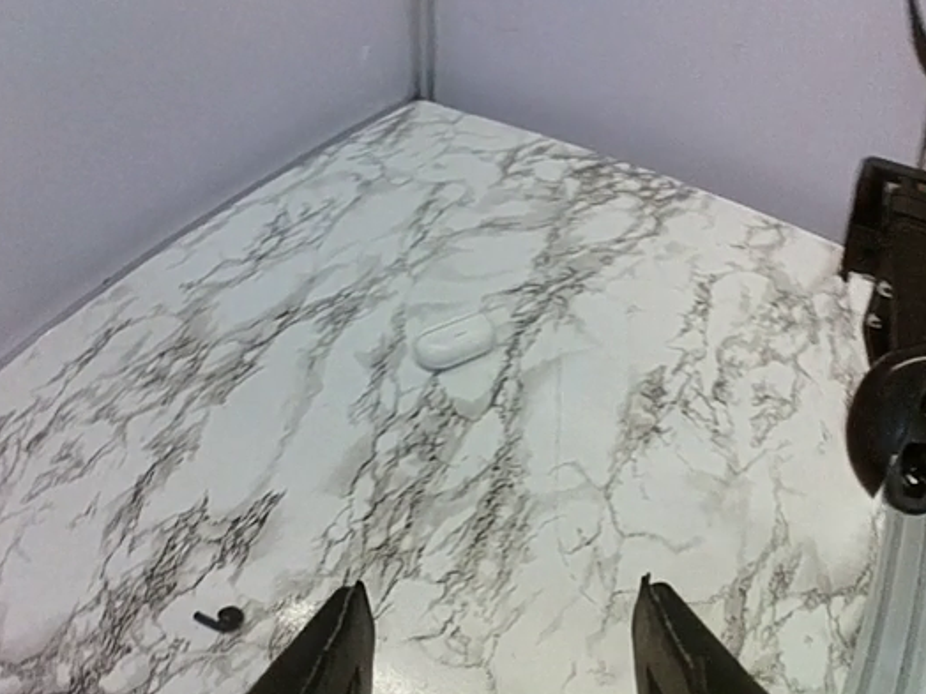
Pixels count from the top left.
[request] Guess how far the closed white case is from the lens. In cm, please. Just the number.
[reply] 46.0
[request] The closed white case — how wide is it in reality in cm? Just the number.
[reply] 3.4
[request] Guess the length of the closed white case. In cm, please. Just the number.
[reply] 6.8
